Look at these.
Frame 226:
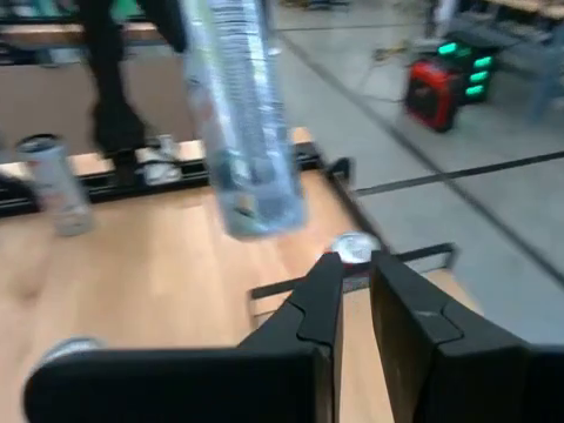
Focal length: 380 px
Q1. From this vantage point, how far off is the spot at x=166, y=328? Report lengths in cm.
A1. Somewhere near 50.2cm.

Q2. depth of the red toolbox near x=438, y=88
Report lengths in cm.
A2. Looks like 262.2cm.

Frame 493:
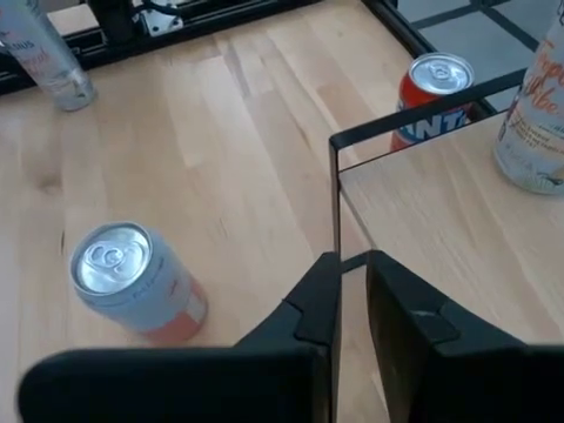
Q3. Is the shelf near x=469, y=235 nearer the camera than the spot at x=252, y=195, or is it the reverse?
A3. Going with the shelf near x=469, y=235.

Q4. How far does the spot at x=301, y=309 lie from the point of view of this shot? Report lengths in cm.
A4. About 7.1cm from the camera.

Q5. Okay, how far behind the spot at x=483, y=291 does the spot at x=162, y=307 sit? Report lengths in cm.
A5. It's 9.2cm farther away.

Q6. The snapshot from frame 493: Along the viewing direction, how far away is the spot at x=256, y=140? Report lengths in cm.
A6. 46.7cm, roughly.

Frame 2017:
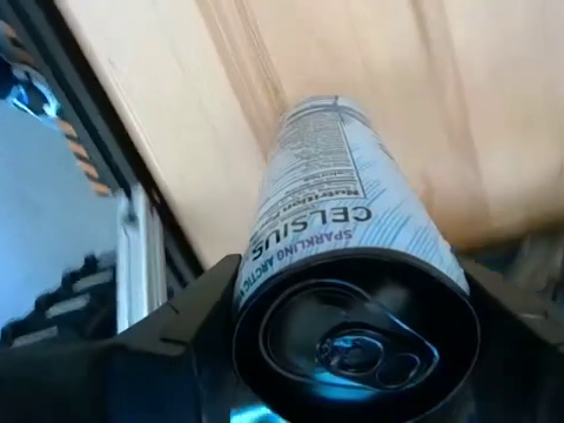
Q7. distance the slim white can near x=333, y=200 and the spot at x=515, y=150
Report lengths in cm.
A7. Around 17.2cm.

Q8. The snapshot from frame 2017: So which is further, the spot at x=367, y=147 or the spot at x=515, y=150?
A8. The spot at x=515, y=150 is farther.

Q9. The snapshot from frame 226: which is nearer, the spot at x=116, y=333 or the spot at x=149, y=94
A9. Pretty sure it's the spot at x=116, y=333.

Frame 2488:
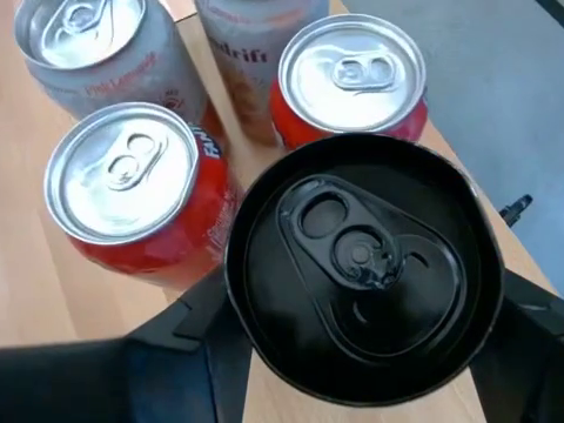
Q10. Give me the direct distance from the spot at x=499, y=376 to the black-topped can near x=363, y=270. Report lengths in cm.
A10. Around 3.9cm, point to point.

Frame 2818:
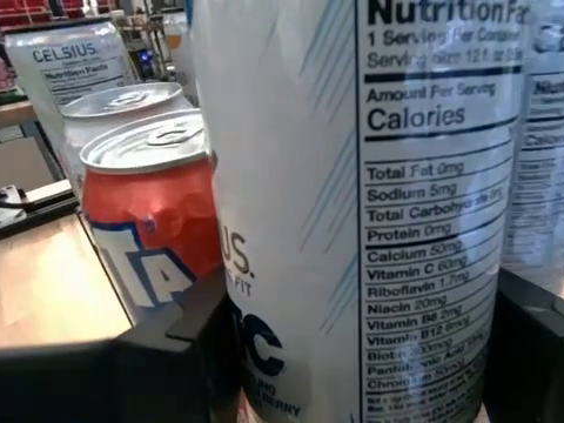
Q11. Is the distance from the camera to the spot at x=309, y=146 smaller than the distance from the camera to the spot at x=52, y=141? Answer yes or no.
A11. yes

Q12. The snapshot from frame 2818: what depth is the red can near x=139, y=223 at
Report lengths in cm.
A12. Somewhere near 11.5cm.

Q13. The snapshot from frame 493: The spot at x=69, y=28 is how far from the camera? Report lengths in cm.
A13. It's about 65.4cm away.

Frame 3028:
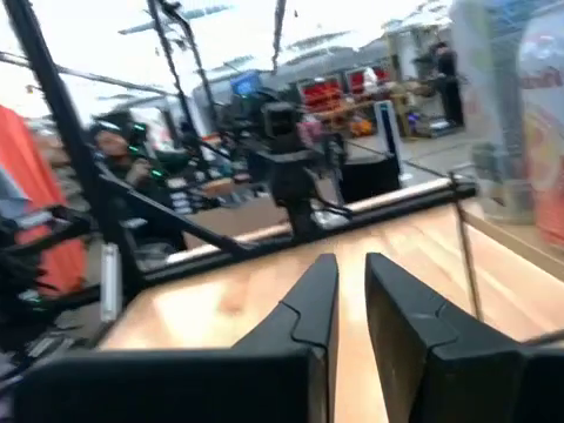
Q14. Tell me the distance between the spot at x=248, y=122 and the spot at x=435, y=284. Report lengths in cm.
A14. About 37.5cm, straight-line.

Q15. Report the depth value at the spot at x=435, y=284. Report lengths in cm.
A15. Close to 46.8cm.

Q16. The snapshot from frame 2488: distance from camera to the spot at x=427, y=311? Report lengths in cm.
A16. The depth is 7.2cm.

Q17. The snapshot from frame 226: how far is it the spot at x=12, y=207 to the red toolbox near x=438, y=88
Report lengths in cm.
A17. About 264.1cm, straight-line.

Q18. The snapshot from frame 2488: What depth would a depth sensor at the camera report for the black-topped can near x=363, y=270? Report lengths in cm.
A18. Maybe 7.4cm.

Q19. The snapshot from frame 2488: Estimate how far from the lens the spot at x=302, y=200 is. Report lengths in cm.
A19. About 8.0cm from the camera.

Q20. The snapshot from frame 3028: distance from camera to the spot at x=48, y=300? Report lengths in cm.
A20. It's roughly 83.8cm from the lens.

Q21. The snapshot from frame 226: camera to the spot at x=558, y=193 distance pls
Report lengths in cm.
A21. Somewhere near 214.2cm.

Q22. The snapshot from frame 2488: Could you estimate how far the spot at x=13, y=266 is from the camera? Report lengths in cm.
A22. Around 42.9cm.

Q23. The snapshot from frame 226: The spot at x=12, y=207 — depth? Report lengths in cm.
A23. Maybe 68.6cm.

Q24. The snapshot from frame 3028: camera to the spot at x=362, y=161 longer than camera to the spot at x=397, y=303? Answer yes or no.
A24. yes

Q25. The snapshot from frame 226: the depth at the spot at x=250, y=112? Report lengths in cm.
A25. It's 23.5cm away.

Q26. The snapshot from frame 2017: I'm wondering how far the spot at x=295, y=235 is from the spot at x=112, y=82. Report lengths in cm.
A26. Just about 19.1cm.

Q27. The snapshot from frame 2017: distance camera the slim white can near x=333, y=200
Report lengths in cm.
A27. 9.0cm from the camera.

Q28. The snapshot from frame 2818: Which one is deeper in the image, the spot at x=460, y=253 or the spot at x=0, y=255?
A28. The spot at x=0, y=255 is the more distant one.

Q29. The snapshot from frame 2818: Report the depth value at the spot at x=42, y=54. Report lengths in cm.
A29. That's 21.0cm.

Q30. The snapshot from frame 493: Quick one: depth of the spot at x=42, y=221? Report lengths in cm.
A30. 44.4cm from the camera.

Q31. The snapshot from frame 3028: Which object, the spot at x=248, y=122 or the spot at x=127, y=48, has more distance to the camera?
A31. The spot at x=127, y=48 is the farther one.

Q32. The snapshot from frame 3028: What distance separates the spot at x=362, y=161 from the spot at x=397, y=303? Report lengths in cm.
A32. Around 311.3cm.

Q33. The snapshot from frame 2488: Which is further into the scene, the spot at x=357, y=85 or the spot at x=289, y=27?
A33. The spot at x=289, y=27 is deeper.

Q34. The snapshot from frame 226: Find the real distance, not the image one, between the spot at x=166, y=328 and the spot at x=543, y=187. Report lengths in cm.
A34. I'd say 244.8cm.

